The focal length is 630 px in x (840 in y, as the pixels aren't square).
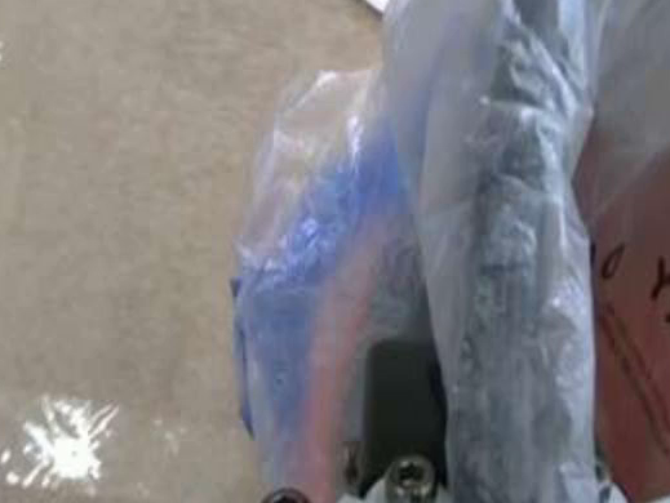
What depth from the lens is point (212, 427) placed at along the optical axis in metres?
0.41

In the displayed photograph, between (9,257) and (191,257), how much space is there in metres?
0.11

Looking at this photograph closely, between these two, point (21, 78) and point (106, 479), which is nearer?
point (106, 479)

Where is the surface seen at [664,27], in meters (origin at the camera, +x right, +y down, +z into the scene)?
(0.074, -0.038, 0.139)

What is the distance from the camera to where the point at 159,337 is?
418 mm

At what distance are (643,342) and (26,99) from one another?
1.275 ft

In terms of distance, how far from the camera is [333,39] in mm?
517

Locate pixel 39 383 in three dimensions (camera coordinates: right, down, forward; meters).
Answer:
(-0.173, 0.060, 0.392)

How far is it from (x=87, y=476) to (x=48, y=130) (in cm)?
17.0

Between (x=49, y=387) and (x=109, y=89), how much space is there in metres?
0.16

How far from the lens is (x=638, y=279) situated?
219 millimetres

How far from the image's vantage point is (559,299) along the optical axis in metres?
0.09

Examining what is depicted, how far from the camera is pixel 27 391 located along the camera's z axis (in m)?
0.39

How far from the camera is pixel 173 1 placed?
487 mm

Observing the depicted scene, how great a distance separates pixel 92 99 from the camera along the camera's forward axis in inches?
17.72

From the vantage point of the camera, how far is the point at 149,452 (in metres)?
0.40

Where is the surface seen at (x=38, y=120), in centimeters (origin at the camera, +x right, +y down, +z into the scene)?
(-18.8, -6.2, 43.6)

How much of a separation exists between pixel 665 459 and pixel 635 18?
0.506 ft
